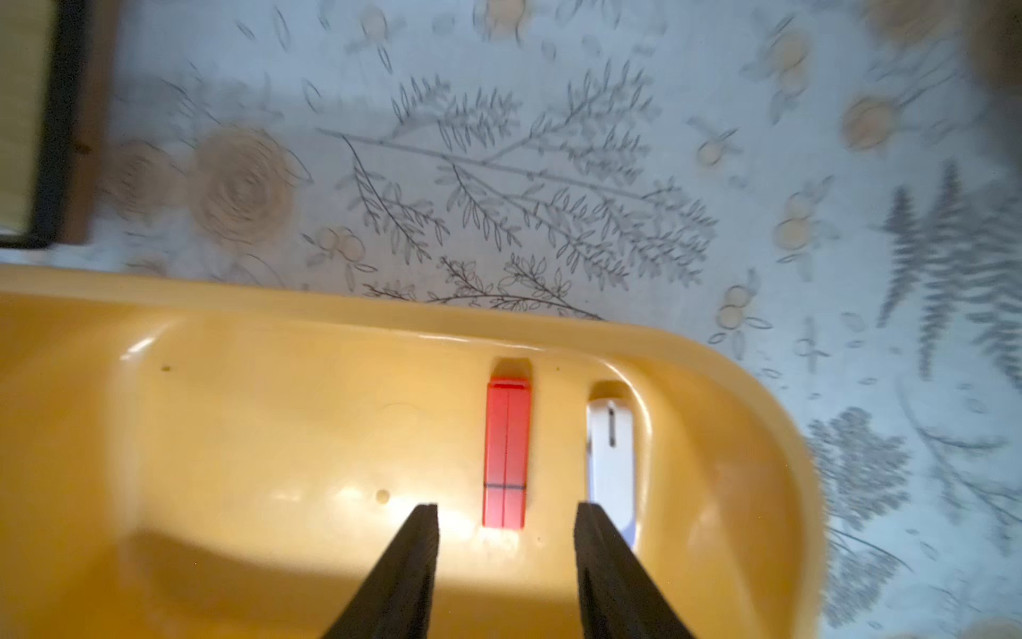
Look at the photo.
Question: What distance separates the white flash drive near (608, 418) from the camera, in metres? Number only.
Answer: 0.135

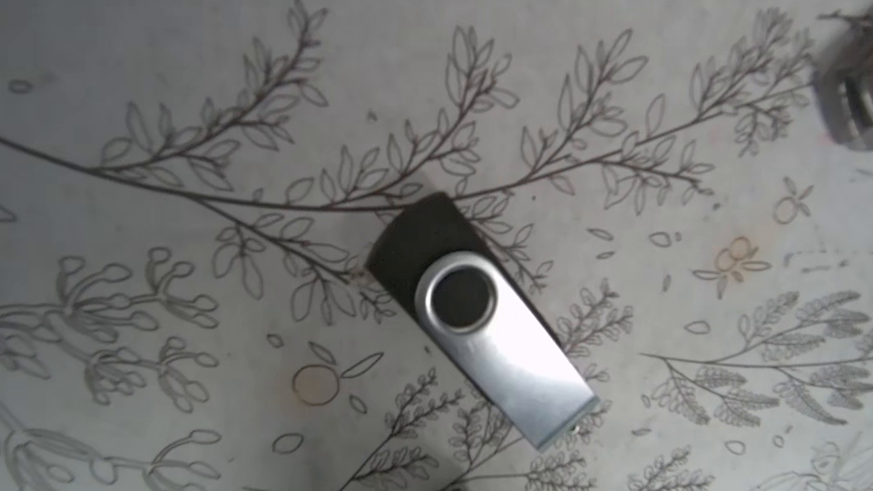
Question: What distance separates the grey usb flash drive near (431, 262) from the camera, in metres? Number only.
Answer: 0.072

